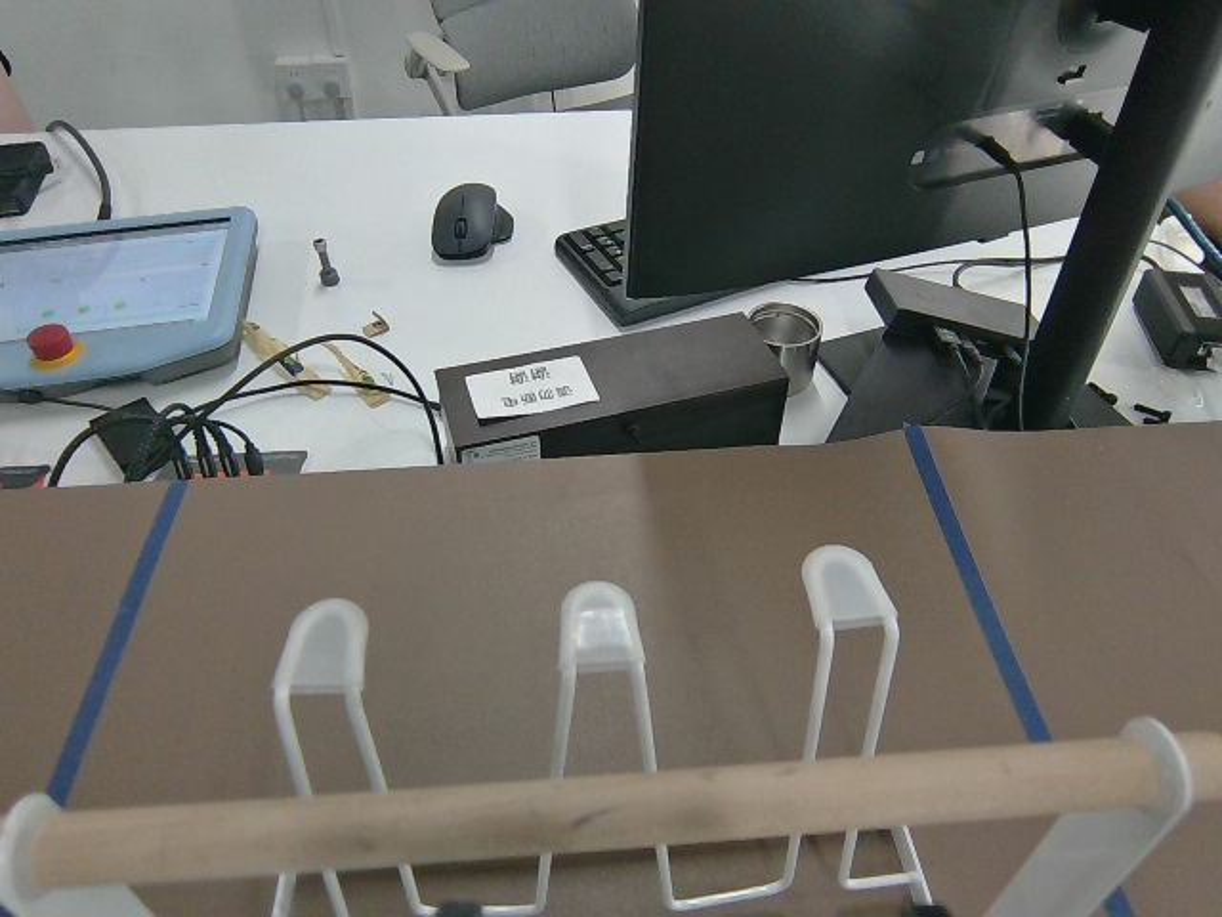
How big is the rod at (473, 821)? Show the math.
Real span: about 21.3 cm
Endpoints: (32, 853), (1156, 773)
Span in the image = sqrt((1156 - 32)^2 + (853 - 773)^2) = 1127 px
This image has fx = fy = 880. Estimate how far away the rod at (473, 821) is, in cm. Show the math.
Distance from the camera = focal length * real span / span in the image = 880 * 21.3 / 1127 = 16.6 cm
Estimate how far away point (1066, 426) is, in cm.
61.5
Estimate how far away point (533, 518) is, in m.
0.453
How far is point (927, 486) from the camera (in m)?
0.466
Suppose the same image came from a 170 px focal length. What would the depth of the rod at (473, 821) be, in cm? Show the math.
Distance from the camera = focal length * real span / span in the image = 170 * 21.3 / 1127 = 3.2 cm
